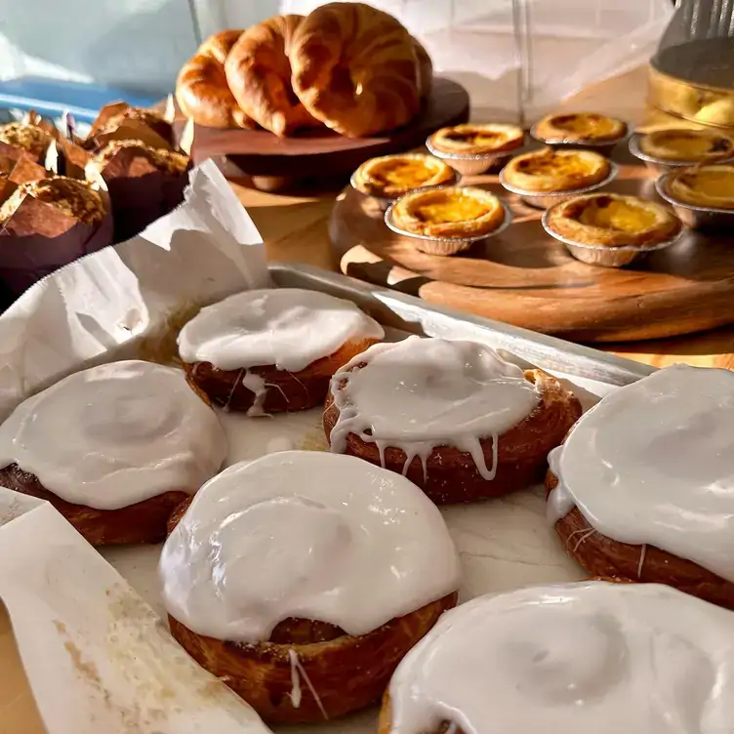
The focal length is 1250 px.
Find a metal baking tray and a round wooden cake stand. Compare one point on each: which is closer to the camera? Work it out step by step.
Metal baking tray: at (465, 325), depth ≈ 80.8 cm
Round wooden cake stand: at (322, 143), depth ≈ 108.8 cm
Compare the depths: 80.8 < 108.8
Closer to the camera: metal baking tray
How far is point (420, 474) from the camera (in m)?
0.714
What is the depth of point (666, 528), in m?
0.631
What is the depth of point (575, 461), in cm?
67.6
